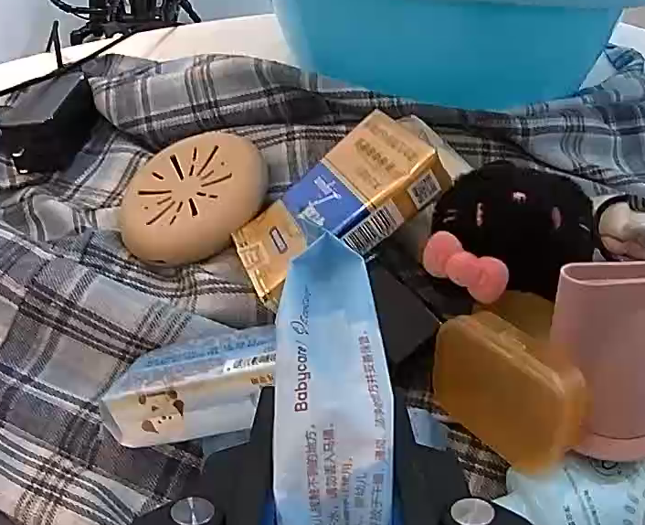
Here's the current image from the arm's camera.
- Please report the distance between the lens and pixel <549, 256>. Use centimeters.
- 19.6 centimetres
- Please report the distance between the lens and pixel <403, 358>. Use centimeters.
- 19.6 centimetres
- Please report the distance between the lens and pixel <92, 173>. Use centimeters.
- 31.7 centimetres
